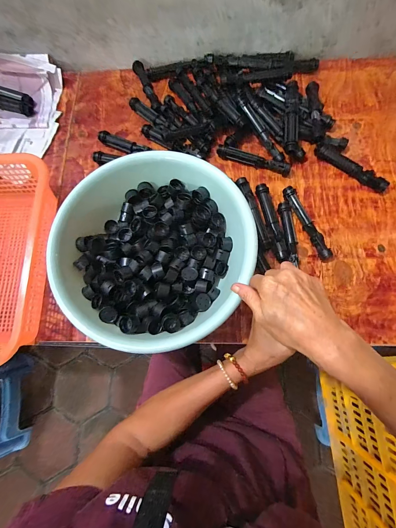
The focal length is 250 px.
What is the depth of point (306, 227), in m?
0.440
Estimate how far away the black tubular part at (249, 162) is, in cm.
48.7
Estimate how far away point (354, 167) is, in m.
0.465
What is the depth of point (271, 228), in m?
0.445
